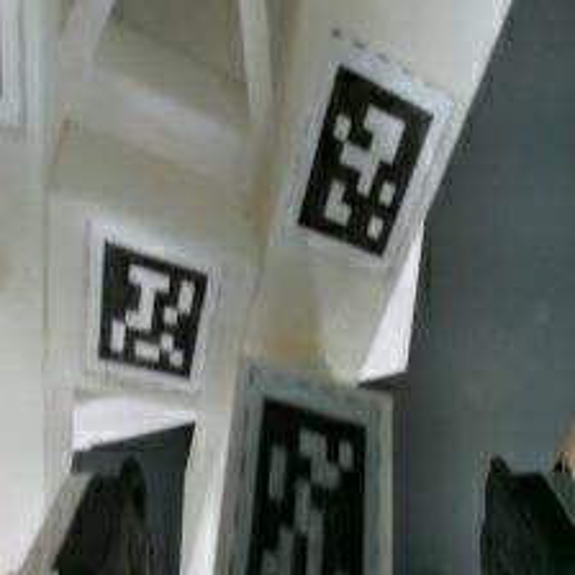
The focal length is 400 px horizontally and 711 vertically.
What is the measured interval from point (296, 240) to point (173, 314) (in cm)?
2.9

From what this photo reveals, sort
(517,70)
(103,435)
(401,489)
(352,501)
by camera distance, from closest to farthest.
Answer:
(352,501) < (517,70) < (103,435) < (401,489)

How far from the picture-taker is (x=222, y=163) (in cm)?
8.7

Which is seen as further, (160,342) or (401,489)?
(401,489)

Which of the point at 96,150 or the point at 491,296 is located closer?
the point at 96,150

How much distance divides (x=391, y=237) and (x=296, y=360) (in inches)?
1.11

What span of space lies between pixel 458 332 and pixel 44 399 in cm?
22.5

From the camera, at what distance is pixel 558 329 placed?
26.3 centimetres

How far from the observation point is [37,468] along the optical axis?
103 mm

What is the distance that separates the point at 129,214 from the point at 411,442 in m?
0.26

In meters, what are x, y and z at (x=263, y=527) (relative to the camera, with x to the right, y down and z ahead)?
(-0.005, 0.025, 0.074)

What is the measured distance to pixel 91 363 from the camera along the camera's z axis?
9.3 cm

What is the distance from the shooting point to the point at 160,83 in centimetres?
8.1

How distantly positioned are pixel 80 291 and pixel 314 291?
0.05 m

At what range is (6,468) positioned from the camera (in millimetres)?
102

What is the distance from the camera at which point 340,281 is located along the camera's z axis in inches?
3.62

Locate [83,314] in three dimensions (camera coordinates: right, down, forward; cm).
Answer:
(-4.4, 0.4, 8.7)

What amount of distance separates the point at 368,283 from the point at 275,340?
0.02 m

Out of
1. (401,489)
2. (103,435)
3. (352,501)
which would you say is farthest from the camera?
(401,489)

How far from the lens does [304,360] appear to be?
0.328 ft

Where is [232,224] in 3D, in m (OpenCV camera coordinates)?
(-0.013, -0.007, 0.087)

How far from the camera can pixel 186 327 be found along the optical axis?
3.64 inches

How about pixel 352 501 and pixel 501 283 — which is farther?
pixel 501 283
